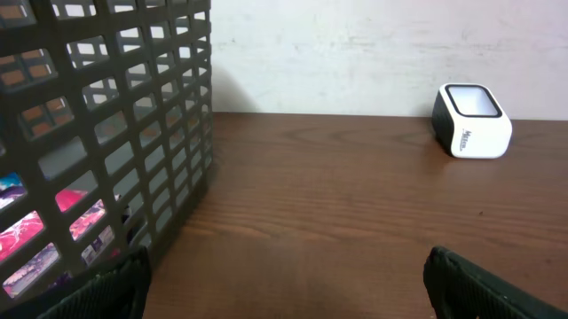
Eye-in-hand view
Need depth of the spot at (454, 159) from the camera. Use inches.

Its depth is about 17.9 inches.

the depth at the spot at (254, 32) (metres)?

I'd estimate 0.536 metres.

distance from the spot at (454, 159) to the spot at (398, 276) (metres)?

0.263 metres or so.

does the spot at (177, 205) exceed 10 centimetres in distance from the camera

Yes

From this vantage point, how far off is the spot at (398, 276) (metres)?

0.277 metres.

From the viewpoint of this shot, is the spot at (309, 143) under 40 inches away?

Yes

